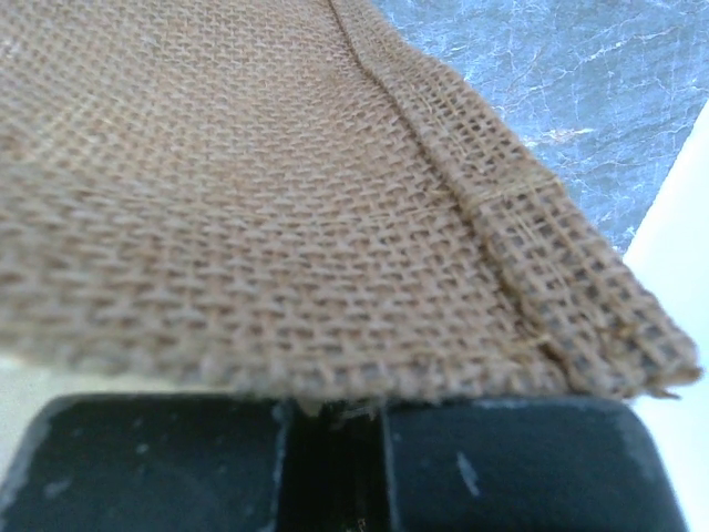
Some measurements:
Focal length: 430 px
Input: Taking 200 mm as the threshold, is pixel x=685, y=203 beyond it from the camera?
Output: yes
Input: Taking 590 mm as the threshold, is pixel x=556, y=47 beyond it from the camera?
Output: no
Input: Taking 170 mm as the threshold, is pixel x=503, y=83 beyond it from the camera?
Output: yes
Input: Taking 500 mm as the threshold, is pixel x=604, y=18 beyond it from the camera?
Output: no
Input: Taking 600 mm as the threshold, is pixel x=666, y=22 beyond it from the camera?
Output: no
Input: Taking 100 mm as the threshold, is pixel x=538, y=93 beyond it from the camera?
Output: yes
